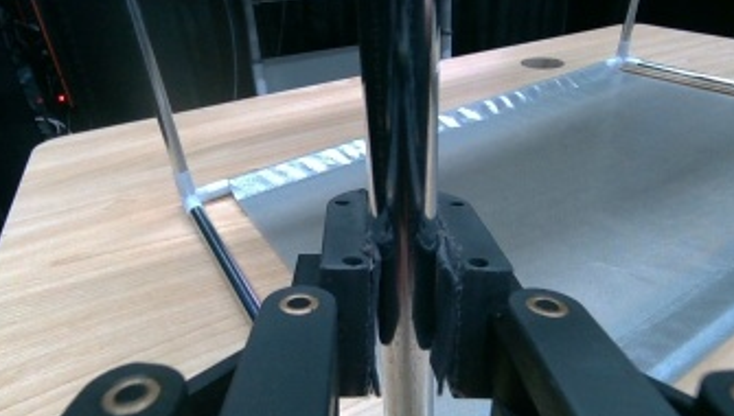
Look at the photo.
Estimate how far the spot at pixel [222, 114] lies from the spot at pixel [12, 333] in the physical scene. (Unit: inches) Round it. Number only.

12

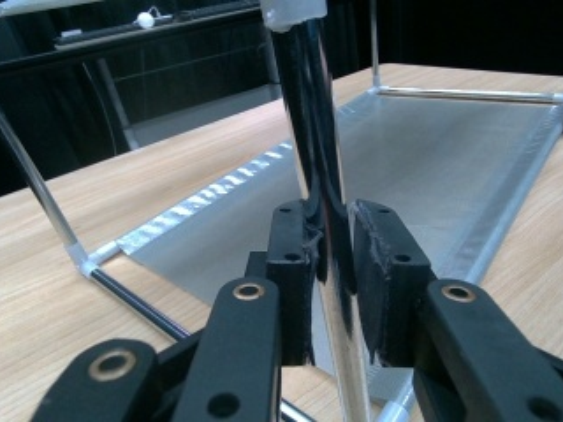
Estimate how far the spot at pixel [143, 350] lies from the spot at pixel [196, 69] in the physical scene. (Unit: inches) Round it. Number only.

76

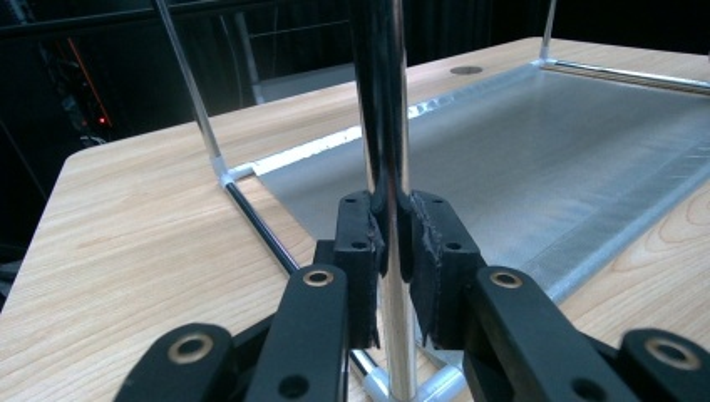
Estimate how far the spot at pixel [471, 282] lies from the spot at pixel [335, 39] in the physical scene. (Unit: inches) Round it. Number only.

79

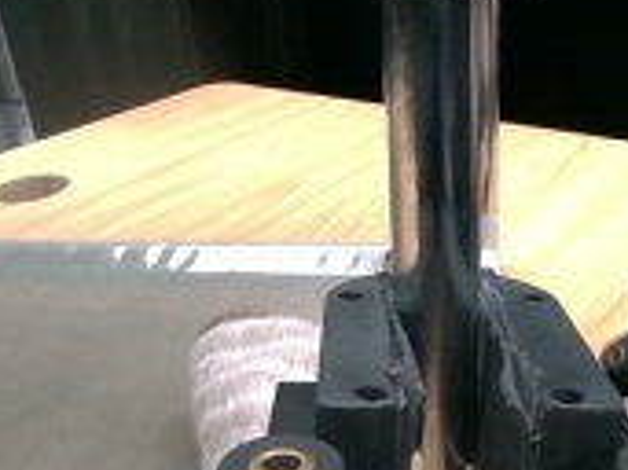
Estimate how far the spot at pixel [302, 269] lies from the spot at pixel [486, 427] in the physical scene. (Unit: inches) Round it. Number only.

12

